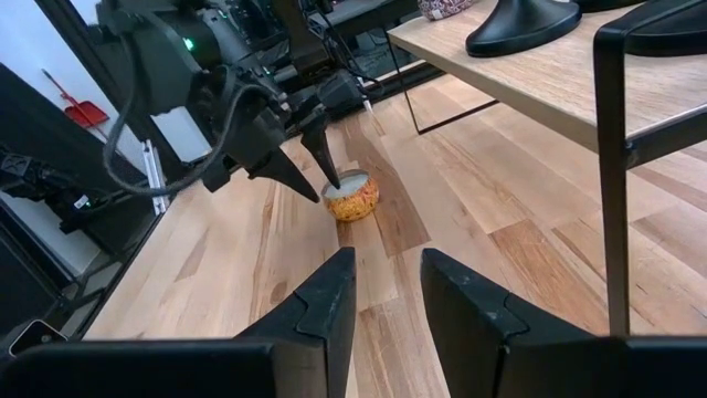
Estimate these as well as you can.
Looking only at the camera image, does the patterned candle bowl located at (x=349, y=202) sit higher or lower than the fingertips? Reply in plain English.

In the camera image, the patterned candle bowl located at (x=349, y=202) appears higher than the fingertips.

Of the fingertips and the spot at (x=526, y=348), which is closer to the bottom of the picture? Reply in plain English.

The spot at (x=526, y=348) is closer to the bottom edge than the fingertips.

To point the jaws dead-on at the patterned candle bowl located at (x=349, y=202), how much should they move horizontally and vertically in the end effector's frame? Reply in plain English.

Go 2.4 cm to the left and 8.1 cm down.

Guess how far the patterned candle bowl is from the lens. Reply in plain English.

Around 38.4 cm.

